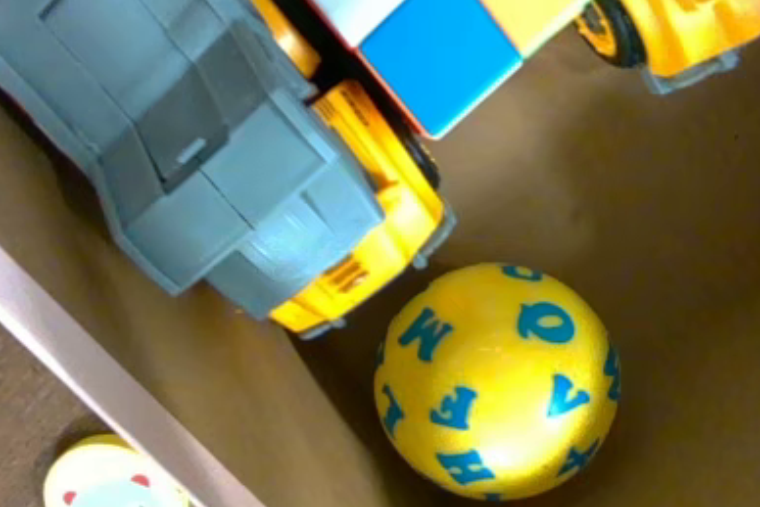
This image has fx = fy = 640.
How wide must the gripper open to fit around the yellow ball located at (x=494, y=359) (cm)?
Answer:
My estimate is 6.3 centimeters.
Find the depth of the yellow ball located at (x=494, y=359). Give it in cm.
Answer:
That's 15.8 centimeters.
